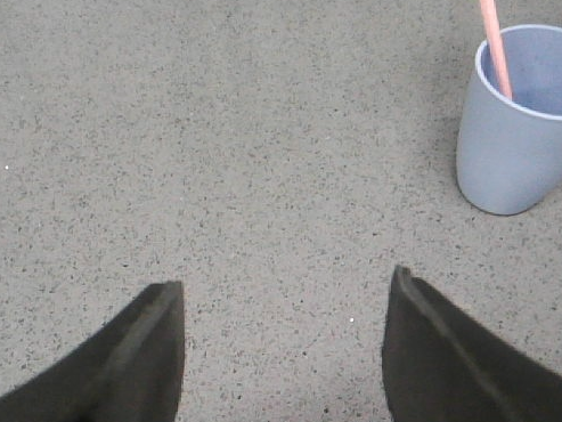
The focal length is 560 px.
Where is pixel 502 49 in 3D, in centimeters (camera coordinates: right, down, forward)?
(12.6, -9.2, 31.7)

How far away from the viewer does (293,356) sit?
326mm

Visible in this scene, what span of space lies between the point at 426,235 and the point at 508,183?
62mm

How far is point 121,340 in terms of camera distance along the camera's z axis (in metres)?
0.09

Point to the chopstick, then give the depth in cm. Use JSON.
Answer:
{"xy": [489, 17], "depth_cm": 30.6}

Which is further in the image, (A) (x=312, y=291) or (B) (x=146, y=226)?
(B) (x=146, y=226)

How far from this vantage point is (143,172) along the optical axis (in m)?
0.41

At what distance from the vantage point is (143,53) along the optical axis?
19.24 inches

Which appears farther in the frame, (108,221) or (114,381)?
(108,221)

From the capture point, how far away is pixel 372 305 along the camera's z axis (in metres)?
0.34

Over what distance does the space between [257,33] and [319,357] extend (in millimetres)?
303

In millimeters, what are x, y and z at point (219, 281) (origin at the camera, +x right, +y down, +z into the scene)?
(-39, 44, 356)

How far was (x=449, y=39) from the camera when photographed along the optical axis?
48.7 centimetres

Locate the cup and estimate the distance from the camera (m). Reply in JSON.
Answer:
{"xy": [531, 126], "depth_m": 0.292}

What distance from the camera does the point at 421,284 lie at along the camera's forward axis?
0.367ft

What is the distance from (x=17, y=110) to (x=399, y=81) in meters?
0.31

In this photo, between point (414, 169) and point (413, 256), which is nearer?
point (413, 256)

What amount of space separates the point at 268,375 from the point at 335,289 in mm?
67

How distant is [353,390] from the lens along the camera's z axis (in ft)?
1.03
